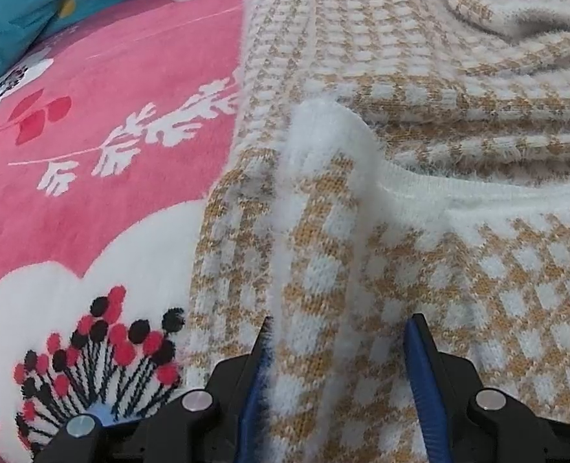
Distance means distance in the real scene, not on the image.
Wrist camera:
The segment joining point <66, 103> and point <201, 442> has a length of 13 inches.
The depth of point <286, 179> is 4 inches.
Of point <66, 103> and point <22, 224>, the more distant from the viewpoint is point <66, 103>.
Point <77, 99> is at a depth of 12 inches.
The camera depth at point <365, 354> is 4 inches.
